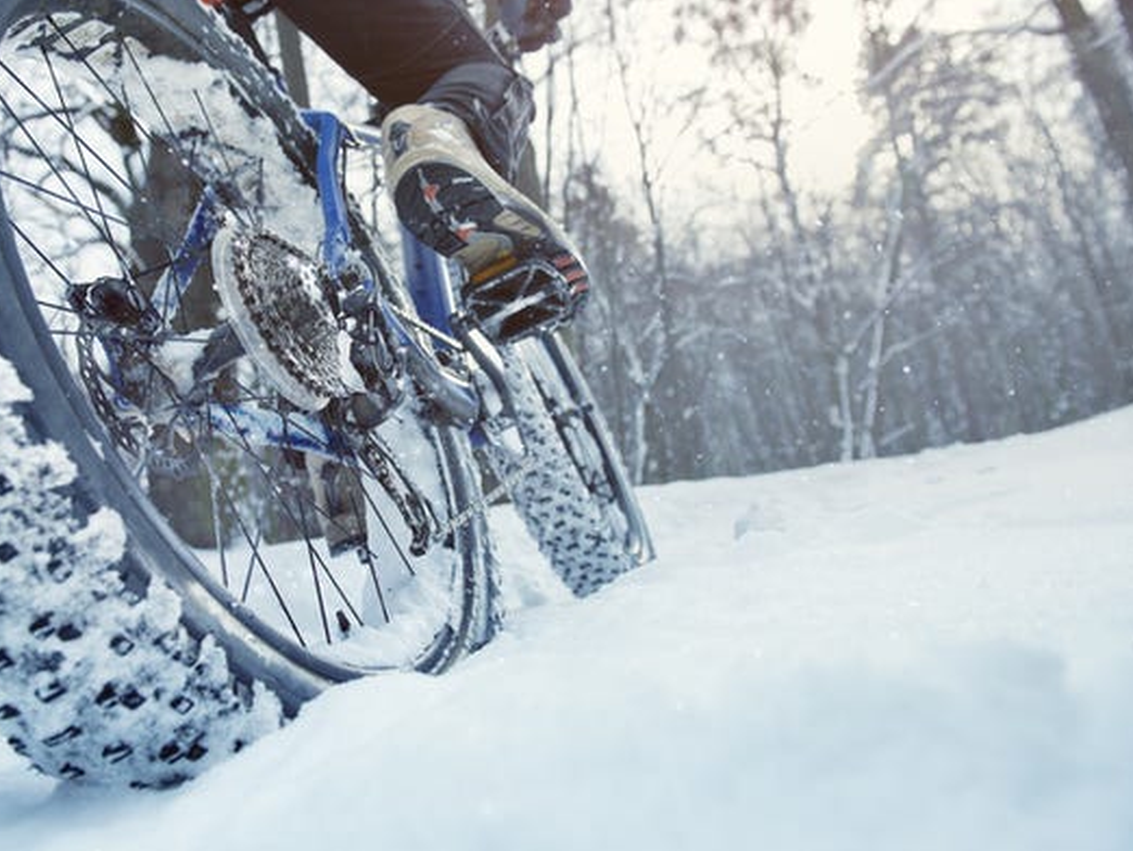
Operator: Give me the range from the camera to the cyclist boot at (480, 226). (in cm) Round it. Return JSON.
Robot: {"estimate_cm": 97}
Operator: Give me the range from the camera to the dark glove at (535, 1). (in cm) Round it. Return JSON.
Robot: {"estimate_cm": 125}
Operator: Give me the range from the camera to the bicycle pedal at (526, 296). (in cm) Round it. Return JSON.
Robot: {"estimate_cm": 105}
